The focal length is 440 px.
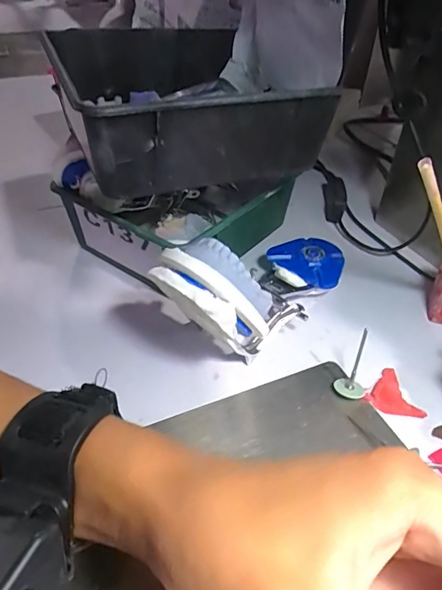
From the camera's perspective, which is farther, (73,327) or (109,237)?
(109,237)

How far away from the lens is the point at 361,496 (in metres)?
0.13

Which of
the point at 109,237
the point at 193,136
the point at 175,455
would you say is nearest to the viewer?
the point at 175,455

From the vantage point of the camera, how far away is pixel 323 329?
338 millimetres

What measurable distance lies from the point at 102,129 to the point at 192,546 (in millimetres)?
205

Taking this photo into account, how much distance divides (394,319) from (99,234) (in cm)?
25.8

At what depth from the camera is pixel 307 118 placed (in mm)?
285

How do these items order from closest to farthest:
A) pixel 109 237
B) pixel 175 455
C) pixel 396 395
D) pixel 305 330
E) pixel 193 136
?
1. pixel 175 455
2. pixel 193 136
3. pixel 396 395
4. pixel 305 330
5. pixel 109 237

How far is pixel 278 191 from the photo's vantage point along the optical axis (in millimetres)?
379

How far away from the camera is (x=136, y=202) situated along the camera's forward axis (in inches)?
15.18

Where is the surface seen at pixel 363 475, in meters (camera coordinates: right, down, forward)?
(0.044, 0.056, 0.138)

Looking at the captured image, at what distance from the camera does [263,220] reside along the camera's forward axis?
40.1cm

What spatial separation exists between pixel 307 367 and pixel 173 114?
18.7 centimetres

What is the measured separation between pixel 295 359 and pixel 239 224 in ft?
0.39

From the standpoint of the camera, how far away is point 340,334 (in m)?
0.34

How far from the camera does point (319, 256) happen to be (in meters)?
0.36

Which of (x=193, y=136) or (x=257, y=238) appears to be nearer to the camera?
(x=193, y=136)

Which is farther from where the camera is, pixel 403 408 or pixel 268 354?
pixel 268 354

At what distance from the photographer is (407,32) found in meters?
0.28

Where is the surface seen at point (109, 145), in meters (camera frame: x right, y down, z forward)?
(-0.063, -0.084, 0.249)

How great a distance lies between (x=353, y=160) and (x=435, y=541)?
0.53 meters

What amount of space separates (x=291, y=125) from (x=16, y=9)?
1668mm

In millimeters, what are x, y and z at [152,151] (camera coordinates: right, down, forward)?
(-40, -85, 261)
